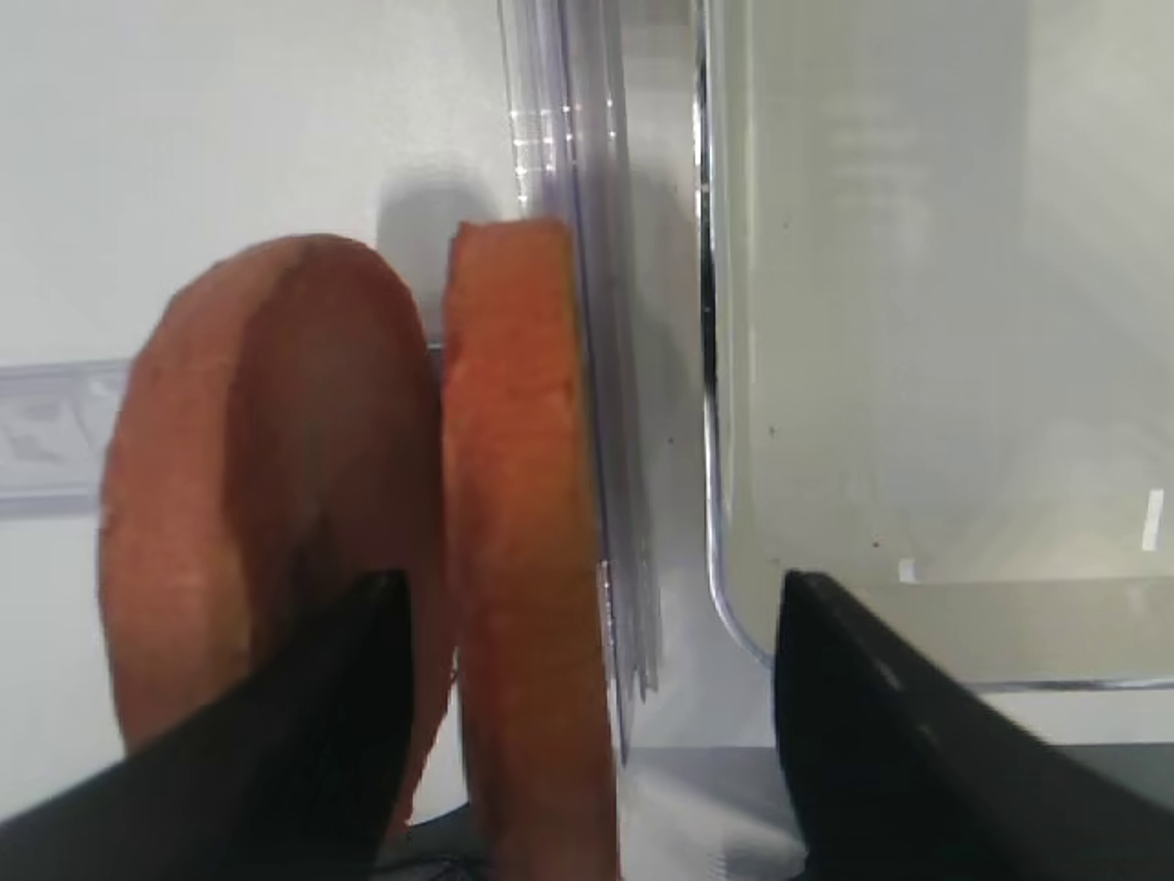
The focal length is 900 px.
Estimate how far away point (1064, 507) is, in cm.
18.9
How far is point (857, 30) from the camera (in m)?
0.161
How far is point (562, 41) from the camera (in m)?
0.166
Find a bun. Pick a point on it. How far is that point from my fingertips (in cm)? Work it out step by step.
Where the fingertips would meet: at (596, 607), depth ≈ 12.1 cm
Bun: at (523, 553), depth ≈ 9.4 cm
Ahead = object depth - fingertip depth = 9.4 - 12.1 = -2.7 cm
Right of the fingertips ≈ -0.8 cm
Down from the fingertips ≈ -1.2 cm
Distance = sqrt(ahead^2 + right^2 + down^2) = sqrt((-2.7)^2 + (-0.8)^2 + (-1.2)^2) = 3.1 cm
